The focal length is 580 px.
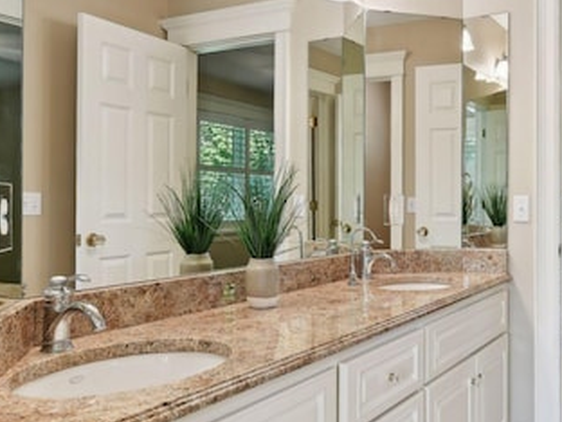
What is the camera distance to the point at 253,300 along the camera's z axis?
5.95 feet

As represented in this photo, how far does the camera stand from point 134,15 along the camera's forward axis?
170cm

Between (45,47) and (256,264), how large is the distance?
790 mm

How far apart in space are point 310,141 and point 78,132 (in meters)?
0.96

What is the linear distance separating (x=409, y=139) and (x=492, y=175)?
0.43 metres

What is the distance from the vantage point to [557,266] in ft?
7.84

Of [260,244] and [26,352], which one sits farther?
[260,244]

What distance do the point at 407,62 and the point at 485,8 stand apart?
1.45ft

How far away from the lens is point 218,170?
1.90m

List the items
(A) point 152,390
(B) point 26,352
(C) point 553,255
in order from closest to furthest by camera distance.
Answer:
(A) point 152,390 → (B) point 26,352 → (C) point 553,255

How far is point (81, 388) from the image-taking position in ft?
4.30

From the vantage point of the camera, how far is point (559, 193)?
2.38 metres

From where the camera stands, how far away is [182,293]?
1.74 metres

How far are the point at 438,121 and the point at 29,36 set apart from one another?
5.88 feet

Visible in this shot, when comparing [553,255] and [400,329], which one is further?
[553,255]

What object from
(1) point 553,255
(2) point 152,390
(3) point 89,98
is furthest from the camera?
(1) point 553,255

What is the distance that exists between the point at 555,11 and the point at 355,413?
1.94 meters

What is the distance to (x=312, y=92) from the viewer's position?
90.8 inches

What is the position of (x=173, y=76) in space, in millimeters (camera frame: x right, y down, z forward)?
(-299, -393, 1789)

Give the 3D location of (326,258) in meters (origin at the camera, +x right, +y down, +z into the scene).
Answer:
(0.20, 0.20, 2.40)

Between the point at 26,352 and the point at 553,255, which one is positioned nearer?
the point at 26,352

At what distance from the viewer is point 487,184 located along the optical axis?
2.58 m

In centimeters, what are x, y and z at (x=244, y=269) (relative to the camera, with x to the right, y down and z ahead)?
(-11, 19, 193)
